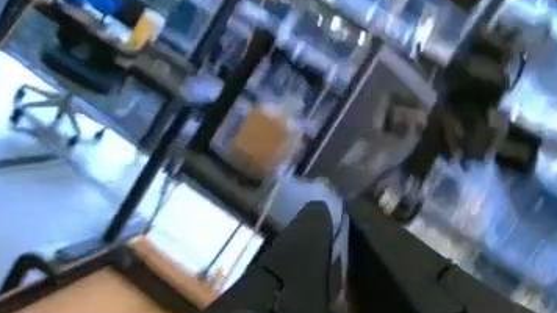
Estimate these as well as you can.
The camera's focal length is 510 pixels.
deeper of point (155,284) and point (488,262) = point (488,262)
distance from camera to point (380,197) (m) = 0.89
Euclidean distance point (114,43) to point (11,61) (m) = 1.80
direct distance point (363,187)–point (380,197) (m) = 0.39
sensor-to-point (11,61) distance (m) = 3.44
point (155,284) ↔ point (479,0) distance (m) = 2.50
